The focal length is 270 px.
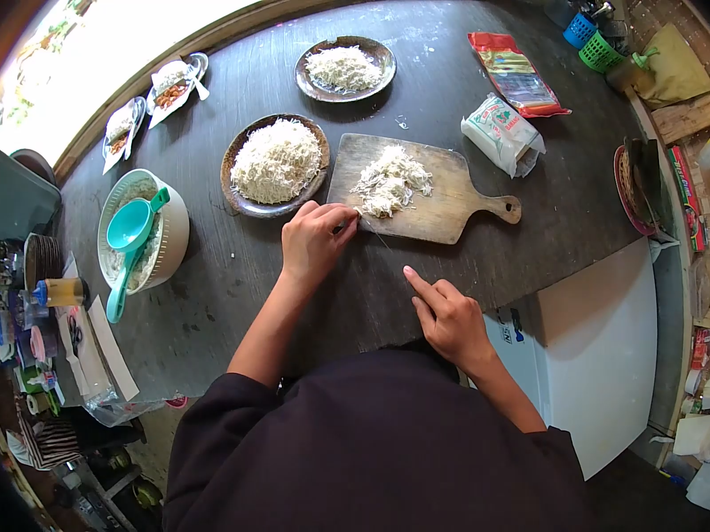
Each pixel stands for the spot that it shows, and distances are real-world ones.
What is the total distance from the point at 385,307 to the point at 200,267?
0.33 metres

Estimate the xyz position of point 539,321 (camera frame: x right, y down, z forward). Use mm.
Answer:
(408, 122, 494)

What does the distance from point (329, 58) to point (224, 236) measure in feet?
1.23

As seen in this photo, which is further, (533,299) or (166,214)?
(533,299)

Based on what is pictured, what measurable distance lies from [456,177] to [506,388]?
1.086 ft

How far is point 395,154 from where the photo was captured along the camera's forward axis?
0.40 metres

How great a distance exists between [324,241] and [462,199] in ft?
0.76

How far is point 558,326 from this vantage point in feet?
1.60

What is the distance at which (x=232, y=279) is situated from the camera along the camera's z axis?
42.8 centimetres

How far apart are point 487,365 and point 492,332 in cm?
52.4

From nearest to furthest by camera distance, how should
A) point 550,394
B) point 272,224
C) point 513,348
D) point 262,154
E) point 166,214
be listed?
point 166,214
point 262,154
point 272,224
point 550,394
point 513,348

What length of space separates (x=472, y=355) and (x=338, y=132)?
1.323ft

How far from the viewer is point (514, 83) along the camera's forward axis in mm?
408

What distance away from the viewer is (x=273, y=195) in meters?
0.41

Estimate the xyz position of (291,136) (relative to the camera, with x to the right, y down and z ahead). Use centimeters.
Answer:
(-10.3, -20.7, 39.1)

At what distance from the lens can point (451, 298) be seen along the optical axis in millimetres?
335

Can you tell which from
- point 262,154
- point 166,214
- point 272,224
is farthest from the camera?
point 272,224

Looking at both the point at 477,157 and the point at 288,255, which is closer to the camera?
the point at 288,255

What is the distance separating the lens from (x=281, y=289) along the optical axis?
1.145 feet

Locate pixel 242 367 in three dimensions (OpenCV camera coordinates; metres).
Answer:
(-0.154, 0.136, 0.328)

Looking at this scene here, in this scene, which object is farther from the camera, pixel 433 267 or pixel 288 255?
pixel 433 267

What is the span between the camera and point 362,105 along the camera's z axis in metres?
0.42

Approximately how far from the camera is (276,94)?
0.43 meters
